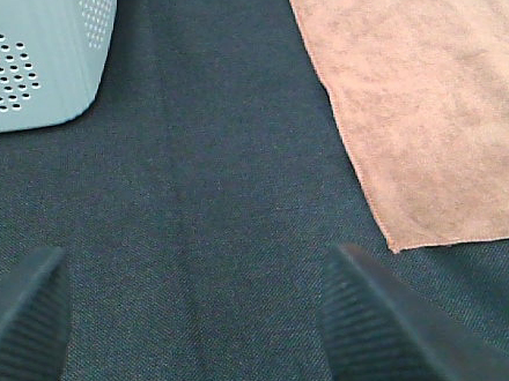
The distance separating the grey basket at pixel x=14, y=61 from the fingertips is 31.1 cm.
